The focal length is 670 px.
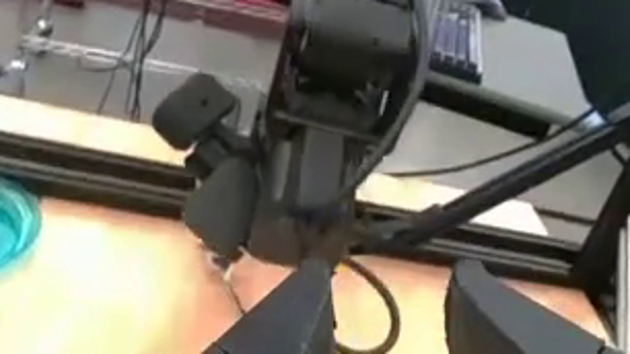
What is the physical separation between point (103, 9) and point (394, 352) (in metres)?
2.715

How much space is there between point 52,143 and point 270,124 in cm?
37.2

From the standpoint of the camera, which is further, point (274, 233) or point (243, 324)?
point (274, 233)

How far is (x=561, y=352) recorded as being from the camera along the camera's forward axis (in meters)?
0.071

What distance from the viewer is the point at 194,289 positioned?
580 mm

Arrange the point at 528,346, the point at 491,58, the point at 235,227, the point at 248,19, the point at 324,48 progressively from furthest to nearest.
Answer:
the point at 248,19 > the point at 491,58 > the point at 235,227 > the point at 324,48 > the point at 528,346

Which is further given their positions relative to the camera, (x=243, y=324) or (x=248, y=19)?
(x=248, y=19)

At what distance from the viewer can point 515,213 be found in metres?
0.853

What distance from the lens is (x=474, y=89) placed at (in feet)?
3.364

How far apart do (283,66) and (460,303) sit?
1.018 feet

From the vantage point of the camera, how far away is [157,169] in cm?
69.3

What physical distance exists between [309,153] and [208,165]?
5.83 inches

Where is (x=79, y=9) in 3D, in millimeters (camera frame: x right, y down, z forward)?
(-1004, -716, 2870)

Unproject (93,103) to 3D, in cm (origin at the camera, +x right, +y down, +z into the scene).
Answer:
(-74.9, -24.8, 228.5)

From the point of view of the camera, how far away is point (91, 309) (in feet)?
1.745

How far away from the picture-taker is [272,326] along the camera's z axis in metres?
0.078

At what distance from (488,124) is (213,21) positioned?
1.803 metres

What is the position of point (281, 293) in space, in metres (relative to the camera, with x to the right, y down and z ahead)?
(-0.004, 0.016, 0.090)

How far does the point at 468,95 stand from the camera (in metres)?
1.028

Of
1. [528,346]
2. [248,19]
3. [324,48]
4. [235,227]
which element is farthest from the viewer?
[248,19]

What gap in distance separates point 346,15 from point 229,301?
11.93 inches

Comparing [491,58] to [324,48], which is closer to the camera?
[324,48]

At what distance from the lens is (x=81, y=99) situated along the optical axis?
2280 mm
